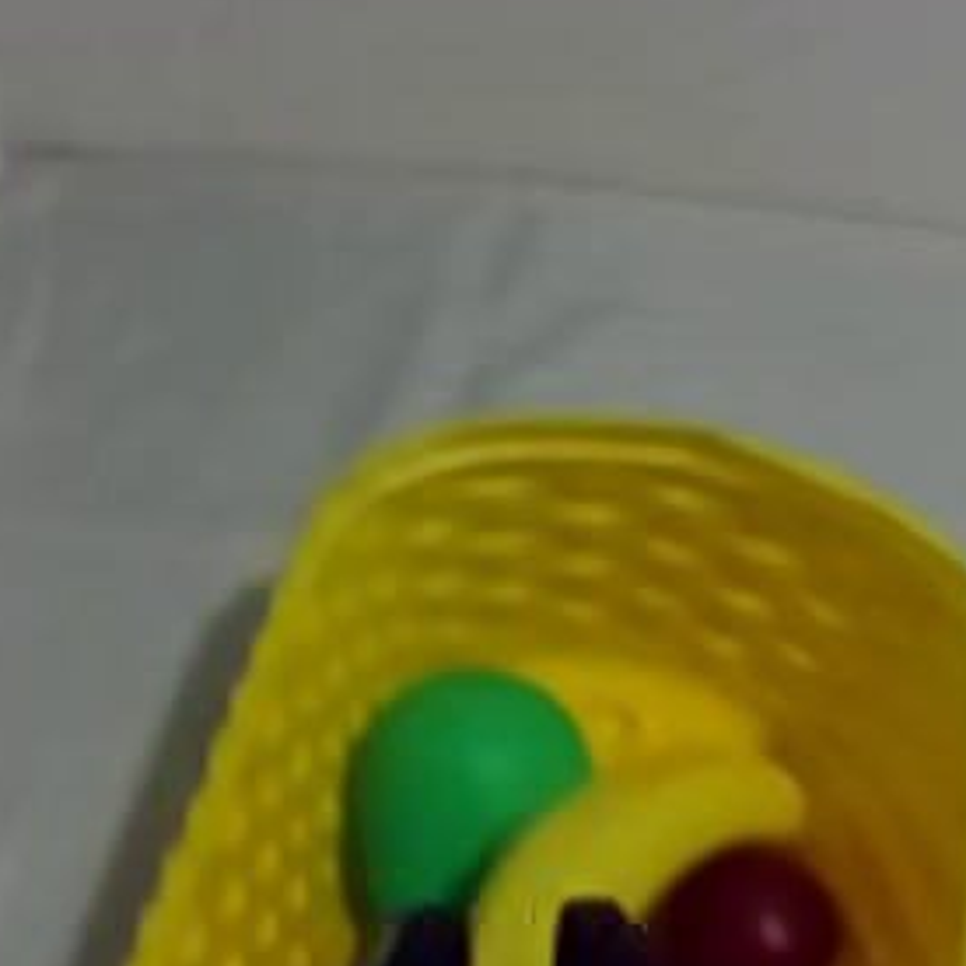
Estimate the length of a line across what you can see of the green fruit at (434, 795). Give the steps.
Real span ≈ 7.6 cm
Opposite edges: (357, 872), (541, 689)
Apparent span = √((541 - 357)² + (872 - 689)²) = 260 px
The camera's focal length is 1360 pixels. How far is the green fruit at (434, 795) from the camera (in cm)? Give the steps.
Depth = focal length × real span / apparent span = 1360 × 7.6 / 260 = 39.8 cm
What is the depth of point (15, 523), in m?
0.517
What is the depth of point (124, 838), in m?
0.440
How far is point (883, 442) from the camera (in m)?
0.512
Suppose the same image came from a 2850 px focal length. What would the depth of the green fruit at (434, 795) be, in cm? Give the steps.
Depth = focal length × real span / apparent span = 2850 × 7.6 / 260 = 83.3 cm
